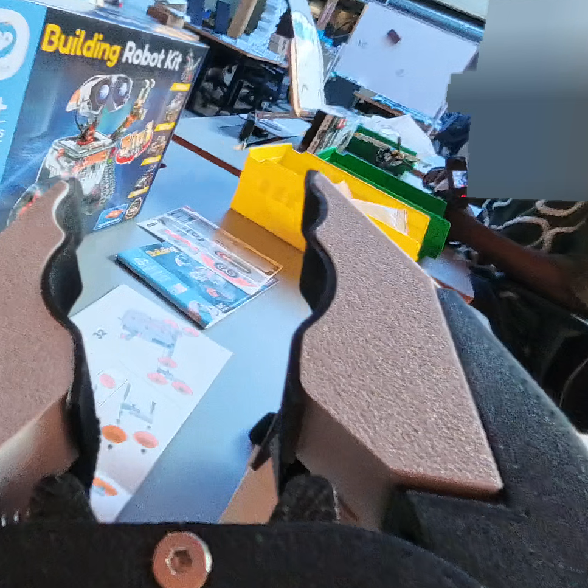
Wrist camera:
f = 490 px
Operator: From this vantage point, how far off is the yellow bin located at (x=275, y=194) in inches?
Robot: That's 29.1 inches.
Operator: is the camera less than 30 inches away from the loose instruction sheet located at (x=149, y=365)
Robot: Yes
Operator: What's the length of the vector from the yellow bin located at (x=275, y=194) to the loose instruction sheet located at (x=149, y=365) in inches?
Robot: 16.4 inches
Operator: What's the length of the vector from the point at (x=25, y=410) to the robot kit box located at (x=22, y=137) in inches?
Robot: 12.7 inches or so.
